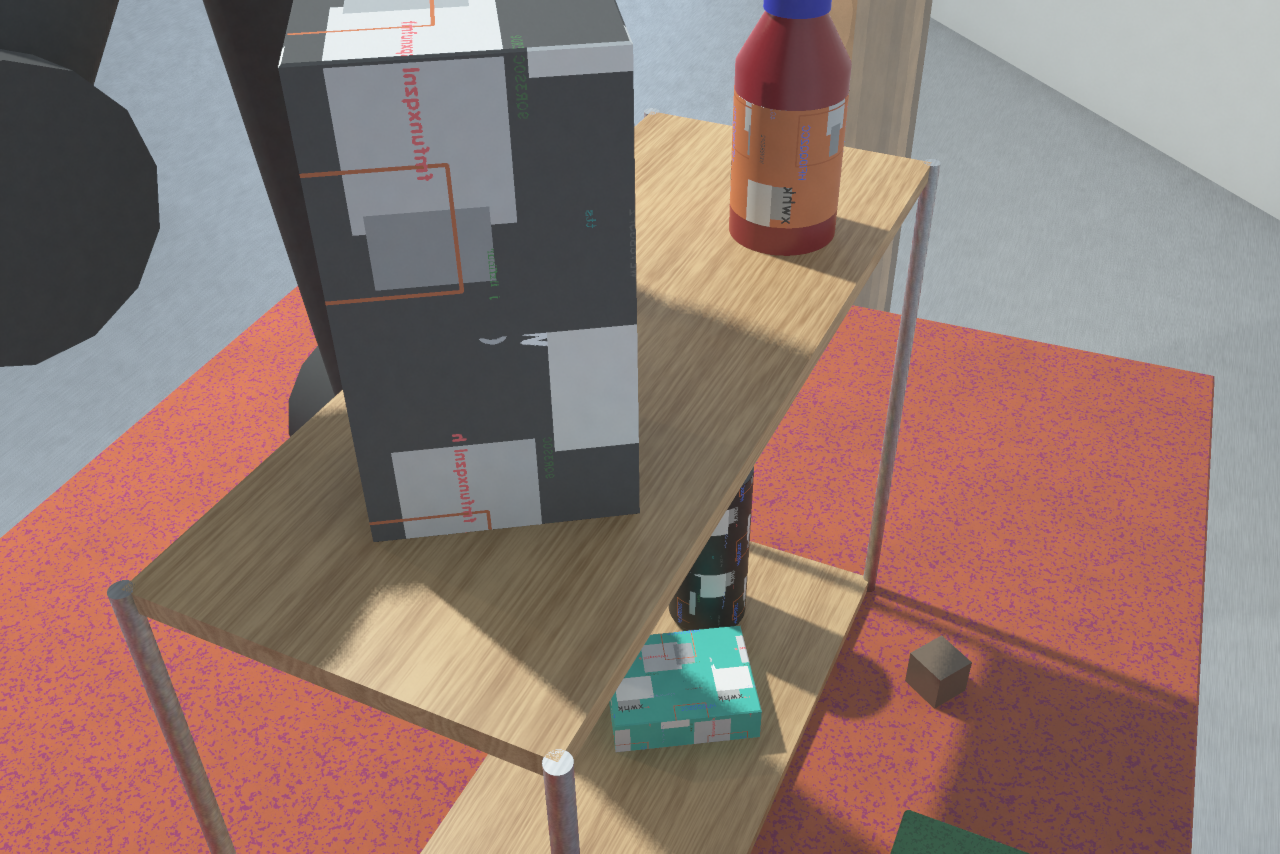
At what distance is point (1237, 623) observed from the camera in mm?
1983

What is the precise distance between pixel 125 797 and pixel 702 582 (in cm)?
37.6

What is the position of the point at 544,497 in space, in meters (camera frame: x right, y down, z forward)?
(-0.034, 0.025, 0.428)

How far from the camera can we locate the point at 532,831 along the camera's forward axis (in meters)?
0.701

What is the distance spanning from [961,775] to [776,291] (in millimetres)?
355

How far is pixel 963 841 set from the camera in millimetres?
666

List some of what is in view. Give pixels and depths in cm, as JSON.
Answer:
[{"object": "box", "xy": [475, 252], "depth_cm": 36.5}]

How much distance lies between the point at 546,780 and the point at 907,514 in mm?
617

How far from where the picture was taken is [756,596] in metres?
0.846

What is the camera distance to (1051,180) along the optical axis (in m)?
3.230

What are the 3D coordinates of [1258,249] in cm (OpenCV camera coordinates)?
(149.7, -43.0, 293.3)

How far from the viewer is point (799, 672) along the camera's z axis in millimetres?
792

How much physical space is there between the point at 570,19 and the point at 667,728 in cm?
49.2

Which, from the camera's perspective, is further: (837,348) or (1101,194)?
(1101,194)

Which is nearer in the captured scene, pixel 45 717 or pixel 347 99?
pixel 347 99

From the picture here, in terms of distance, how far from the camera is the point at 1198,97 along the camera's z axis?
3.193m

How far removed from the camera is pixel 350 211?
0.350m

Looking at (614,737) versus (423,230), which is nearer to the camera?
(423,230)
